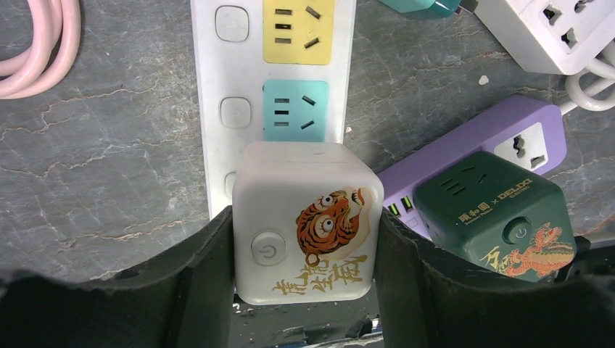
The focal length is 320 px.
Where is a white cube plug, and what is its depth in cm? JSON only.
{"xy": [307, 204], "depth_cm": 11.3}
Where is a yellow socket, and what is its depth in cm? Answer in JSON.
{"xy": [297, 30], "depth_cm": 15.2}
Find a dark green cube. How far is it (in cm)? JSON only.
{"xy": [493, 218], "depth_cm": 15.0}
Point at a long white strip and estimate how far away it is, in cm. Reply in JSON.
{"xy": [218, 87], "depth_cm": 15.6}
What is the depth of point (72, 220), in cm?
20.3
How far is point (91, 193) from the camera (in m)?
0.198
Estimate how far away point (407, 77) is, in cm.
20.2
